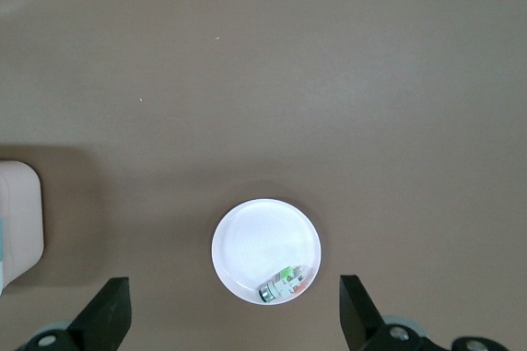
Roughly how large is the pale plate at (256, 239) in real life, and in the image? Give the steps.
Actual size ≈ 18.6 cm
Opposite edges: (211, 252), (321, 252)
Apparent size = 321 − 211 = 110 px
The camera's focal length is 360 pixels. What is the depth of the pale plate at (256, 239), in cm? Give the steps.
Distance from the camera = focal length × actual size ÷ apparent size = 360 × 18.6 ÷ 110 = 60.9 cm
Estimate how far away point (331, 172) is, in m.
0.598
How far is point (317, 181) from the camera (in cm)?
60.1
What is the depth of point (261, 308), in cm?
62.6
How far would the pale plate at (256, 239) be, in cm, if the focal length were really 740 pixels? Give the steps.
Distance from the camera = focal length × actual size ÷ apparent size = 740 × 18.6 ÷ 110 = 125.1 cm
